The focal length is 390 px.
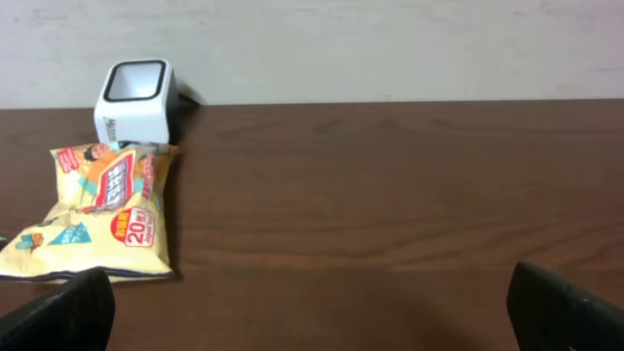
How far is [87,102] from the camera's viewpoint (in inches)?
24.08

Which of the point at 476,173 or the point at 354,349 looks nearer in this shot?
the point at 354,349

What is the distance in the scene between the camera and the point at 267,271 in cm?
31.6

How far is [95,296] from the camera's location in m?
0.084

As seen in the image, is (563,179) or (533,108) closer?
(563,179)

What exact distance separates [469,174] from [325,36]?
11.23 inches

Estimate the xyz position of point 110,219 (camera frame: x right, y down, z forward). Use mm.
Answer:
(-160, 35, 305)

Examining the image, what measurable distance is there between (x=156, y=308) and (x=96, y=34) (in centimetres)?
45.5

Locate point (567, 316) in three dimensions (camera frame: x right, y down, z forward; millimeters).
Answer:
(49, 27, 75)

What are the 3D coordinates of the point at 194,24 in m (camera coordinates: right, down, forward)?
(-0.170, -0.219, 0.549)

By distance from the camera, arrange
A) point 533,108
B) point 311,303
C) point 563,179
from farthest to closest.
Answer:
point 533,108 → point 563,179 → point 311,303

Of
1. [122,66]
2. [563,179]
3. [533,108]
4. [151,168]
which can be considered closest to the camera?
[151,168]

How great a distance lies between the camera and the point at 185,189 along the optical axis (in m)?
0.421

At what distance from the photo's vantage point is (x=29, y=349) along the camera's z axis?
0.065m

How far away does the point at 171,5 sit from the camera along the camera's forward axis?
1.757ft

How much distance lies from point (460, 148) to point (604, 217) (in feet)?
0.534

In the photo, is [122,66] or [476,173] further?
[122,66]

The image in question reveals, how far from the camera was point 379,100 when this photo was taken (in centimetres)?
61.1

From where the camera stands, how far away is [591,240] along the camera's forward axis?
1.100 ft

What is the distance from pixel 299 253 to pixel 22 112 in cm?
55.7

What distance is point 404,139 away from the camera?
1.649 feet

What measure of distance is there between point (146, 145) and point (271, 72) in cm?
24.6

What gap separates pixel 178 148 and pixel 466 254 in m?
0.362
